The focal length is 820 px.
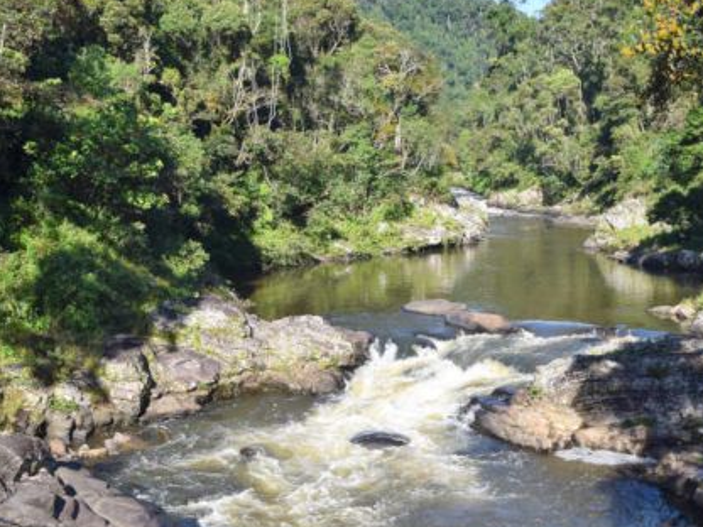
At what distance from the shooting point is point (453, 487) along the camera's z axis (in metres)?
17.3

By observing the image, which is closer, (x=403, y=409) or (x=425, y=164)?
(x=403, y=409)

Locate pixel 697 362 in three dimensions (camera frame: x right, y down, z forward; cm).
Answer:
(852, 243, 2006)

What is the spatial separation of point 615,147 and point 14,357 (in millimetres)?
56400

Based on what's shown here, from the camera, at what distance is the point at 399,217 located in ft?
171

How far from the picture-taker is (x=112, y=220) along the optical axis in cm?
2869

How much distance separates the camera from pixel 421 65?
64384 mm

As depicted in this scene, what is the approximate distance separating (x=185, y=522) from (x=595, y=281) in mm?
27399

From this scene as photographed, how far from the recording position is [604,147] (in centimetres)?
7063

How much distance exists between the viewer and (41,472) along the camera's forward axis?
15616 millimetres

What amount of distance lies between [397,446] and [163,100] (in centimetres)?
3159

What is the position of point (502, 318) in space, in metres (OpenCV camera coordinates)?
(5.57, 2.02, 30.13)

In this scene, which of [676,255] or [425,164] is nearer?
[676,255]

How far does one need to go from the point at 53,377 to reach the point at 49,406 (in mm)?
1136

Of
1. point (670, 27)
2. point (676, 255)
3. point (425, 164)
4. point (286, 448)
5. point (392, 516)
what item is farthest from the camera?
point (425, 164)

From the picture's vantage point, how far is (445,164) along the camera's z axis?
211 ft

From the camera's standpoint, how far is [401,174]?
53.6 meters

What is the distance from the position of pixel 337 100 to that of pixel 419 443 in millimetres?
40972

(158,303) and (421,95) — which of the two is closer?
(158,303)

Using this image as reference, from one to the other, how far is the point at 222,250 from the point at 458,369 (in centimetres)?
1818

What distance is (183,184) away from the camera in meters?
34.1

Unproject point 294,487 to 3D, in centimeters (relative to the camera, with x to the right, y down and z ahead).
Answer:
(-118, 471, 1733)

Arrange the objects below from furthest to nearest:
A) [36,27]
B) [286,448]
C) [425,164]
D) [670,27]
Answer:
[425,164] → [36,27] → [286,448] → [670,27]
